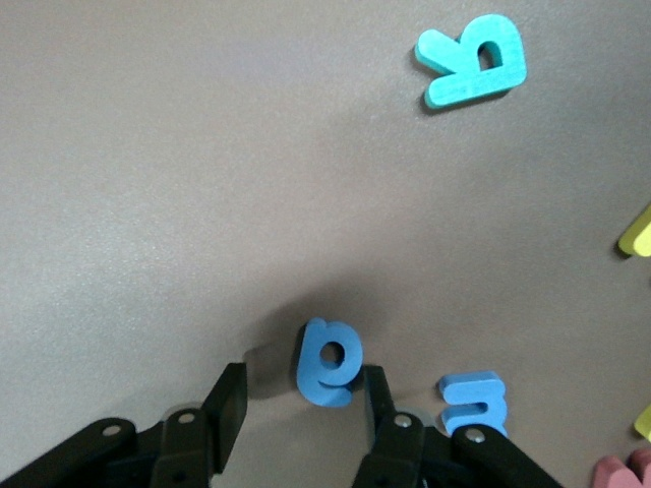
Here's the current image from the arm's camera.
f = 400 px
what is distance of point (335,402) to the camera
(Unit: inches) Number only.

6.1

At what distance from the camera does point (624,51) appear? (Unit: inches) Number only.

5.5

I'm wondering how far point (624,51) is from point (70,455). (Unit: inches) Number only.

8.4

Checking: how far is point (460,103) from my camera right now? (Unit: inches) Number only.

5.7

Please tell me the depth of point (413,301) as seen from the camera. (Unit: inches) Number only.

6.1

